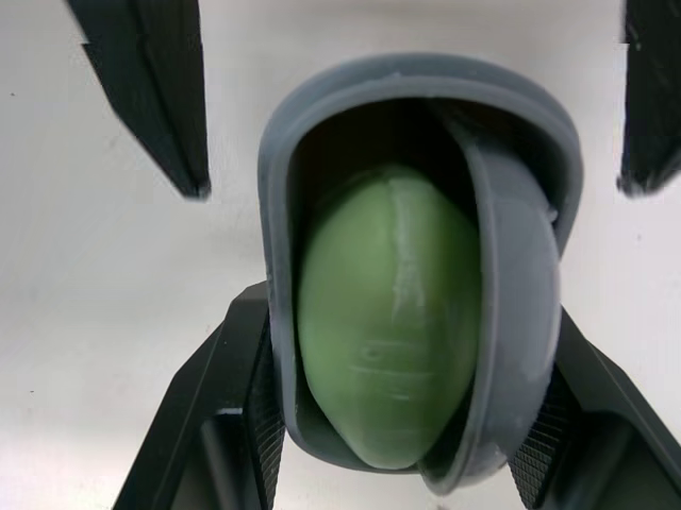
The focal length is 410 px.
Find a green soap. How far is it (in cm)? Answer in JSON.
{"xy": [388, 329], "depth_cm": 5.3}
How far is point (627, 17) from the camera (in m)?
0.070
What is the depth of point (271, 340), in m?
0.064
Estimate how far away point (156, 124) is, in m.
0.066
